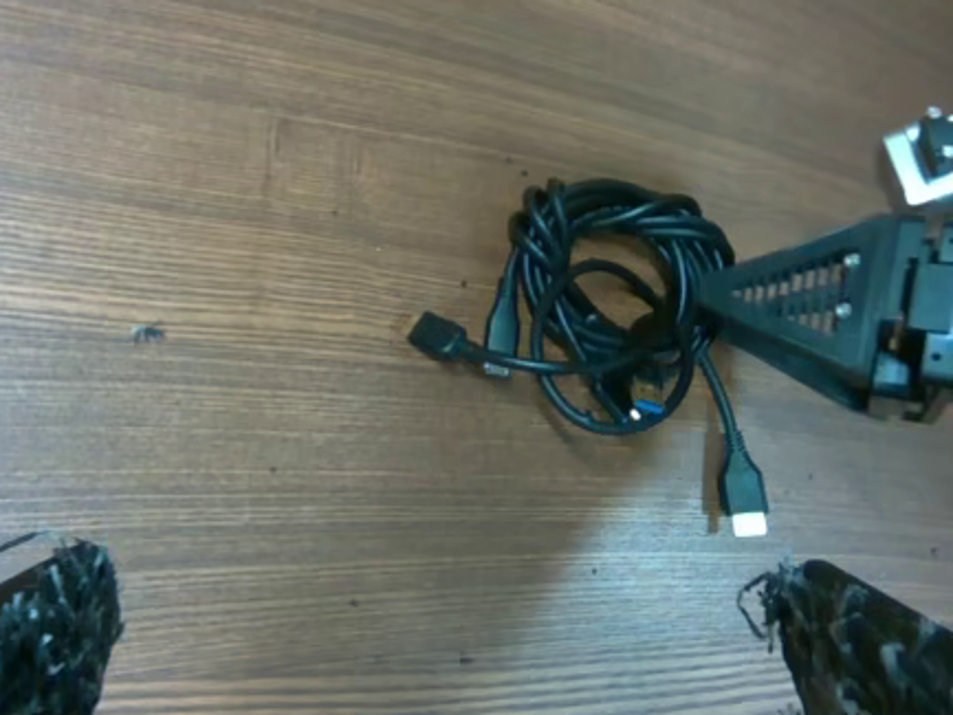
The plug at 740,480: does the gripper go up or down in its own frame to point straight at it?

down

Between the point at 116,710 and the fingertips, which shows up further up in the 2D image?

the fingertips

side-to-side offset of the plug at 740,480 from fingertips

13.8 centimeters to the right

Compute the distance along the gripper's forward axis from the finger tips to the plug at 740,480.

21.3 centimeters

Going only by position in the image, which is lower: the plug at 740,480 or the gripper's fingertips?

the gripper's fingertips

